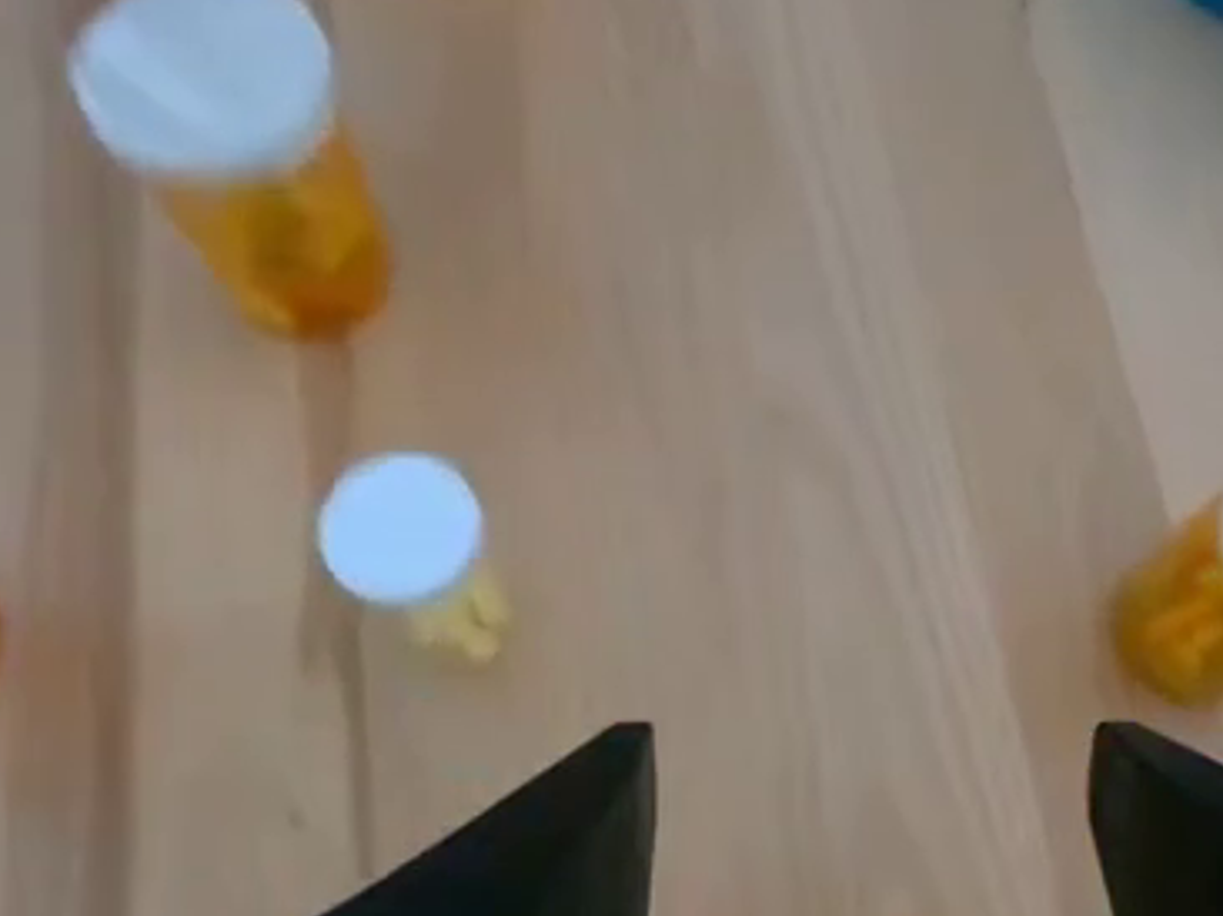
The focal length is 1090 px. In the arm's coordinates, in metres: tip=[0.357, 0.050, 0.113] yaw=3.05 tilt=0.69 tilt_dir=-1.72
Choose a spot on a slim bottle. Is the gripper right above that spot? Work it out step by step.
Slim bottle: pixel (202, 55)
Where the gripper would land: (791, 855)
Offset right in the picture ≈ -0.112 m
Offset up in the picture ≈ 0.137 m
Picture right, in the arm's axes = (cos(yaw), sin(yaw)) = (cos(3.05), sin(3.05)) = (-0.996, 0.091)
Picture up, in the arm's axes = (-sin(yaw), cos(yaw)) = (-0.091, -0.996)
Move = offset right × picture right + offset up × picture up = -0.112 × (-0.996, 0.091) + 0.137 × (-0.091, -0.996) = (0.099, -0.147) m
Goal = tip + move = (0.357, 0.050) + (0.099, -0.147) = (0.456, -0.097) m
Length of the move = √(0.099² + (-0.147)²) = 0.177 m
Lined up (within 0.02 m)? 0.177 ≥ 0.02, so no
